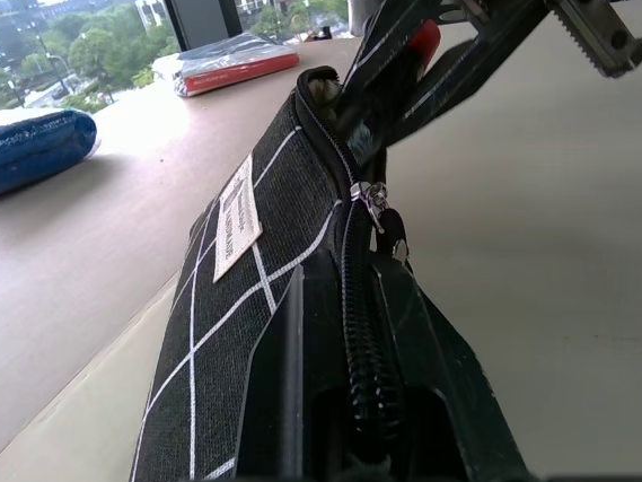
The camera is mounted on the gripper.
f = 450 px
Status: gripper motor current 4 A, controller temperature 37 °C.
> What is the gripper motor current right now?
The gripper motor current is 4 A.
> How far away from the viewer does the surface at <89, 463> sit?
About 16.9 centimeters
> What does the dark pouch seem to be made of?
Woven fabric
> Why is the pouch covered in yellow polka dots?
It isn't covered in yellow polka dots; it has a pattern of crossing white lines.
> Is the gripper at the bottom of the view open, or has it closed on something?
It is closed on the edge of the pouch.
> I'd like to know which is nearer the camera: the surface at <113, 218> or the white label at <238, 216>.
The white label at <238, 216>
